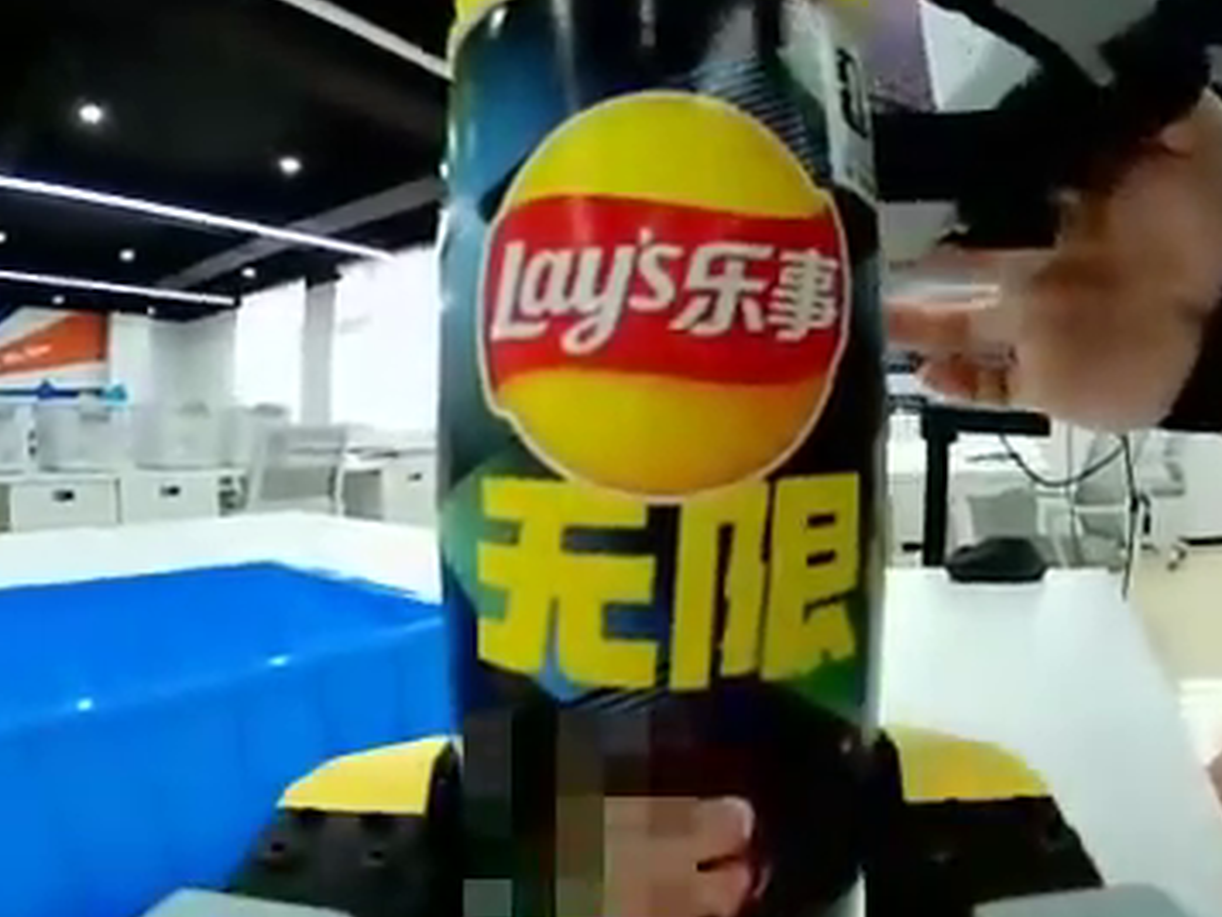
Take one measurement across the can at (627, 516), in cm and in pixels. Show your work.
Physical span ≈ 4.9 cm
Edges: (441, 516), (880, 516)
Span in pixels = 880 - 441 = 439 px
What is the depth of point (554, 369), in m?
0.073
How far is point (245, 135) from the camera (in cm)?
388.4
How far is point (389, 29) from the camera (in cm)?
287.6
